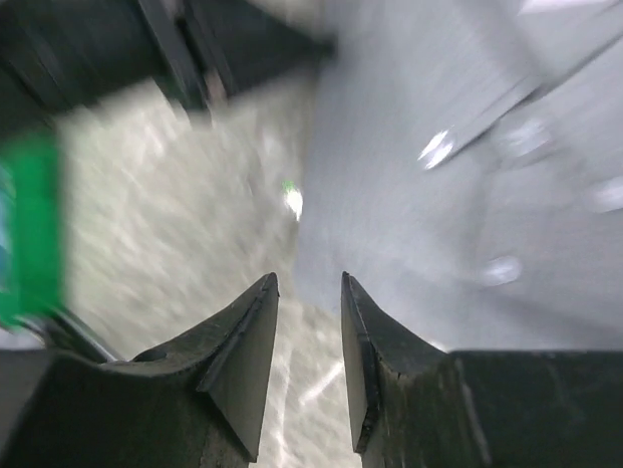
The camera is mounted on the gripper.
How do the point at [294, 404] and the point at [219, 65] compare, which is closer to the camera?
The point at [219, 65]
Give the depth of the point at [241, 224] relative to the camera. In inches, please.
Around 12.5 in
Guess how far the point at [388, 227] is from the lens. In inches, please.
Around 9.5 in
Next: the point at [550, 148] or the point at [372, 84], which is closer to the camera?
The point at [550, 148]
